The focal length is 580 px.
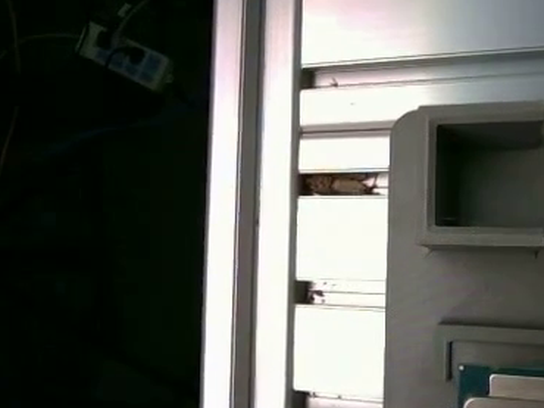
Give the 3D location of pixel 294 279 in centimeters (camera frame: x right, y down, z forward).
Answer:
(0.8, 2.6, 20.5)

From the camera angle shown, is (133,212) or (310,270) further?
(133,212)

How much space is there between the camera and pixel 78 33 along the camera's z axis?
4.372 feet

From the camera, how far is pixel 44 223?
1314mm

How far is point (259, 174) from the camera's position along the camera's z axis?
0.702ft

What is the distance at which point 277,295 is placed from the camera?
0.205 metres

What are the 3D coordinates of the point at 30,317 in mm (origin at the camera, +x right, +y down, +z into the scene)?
(-529, 249, 1302)

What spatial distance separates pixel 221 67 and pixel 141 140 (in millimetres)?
1043

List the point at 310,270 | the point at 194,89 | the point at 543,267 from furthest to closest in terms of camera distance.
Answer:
1. the point at 194,89
2. the point at 310,270
3. the point at 543,267

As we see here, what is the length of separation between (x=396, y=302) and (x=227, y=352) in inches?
2.53

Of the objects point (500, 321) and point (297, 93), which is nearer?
point (500, 321)

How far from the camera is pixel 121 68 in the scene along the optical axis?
1270mm

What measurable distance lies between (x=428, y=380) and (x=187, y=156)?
3.401 feet

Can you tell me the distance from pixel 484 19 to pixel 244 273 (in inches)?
4.67

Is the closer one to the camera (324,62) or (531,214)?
(531,214)

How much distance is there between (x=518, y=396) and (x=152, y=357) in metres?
1.088

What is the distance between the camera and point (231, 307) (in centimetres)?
21.0

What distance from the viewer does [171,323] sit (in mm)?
1158

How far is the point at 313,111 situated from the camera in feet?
0.683

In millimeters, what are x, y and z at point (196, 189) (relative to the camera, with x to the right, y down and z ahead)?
(-148, -28, 1165)

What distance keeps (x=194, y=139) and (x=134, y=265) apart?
285mm

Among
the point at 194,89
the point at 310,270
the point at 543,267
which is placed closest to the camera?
the point at 543,267

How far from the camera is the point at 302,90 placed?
0.211m
